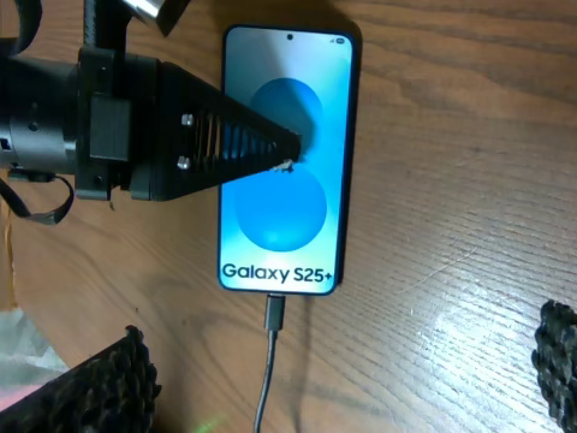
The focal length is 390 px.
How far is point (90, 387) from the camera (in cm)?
7.6
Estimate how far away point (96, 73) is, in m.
0.159
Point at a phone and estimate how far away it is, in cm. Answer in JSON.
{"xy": [290, 67], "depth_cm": 23.1}
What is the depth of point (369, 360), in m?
0.246
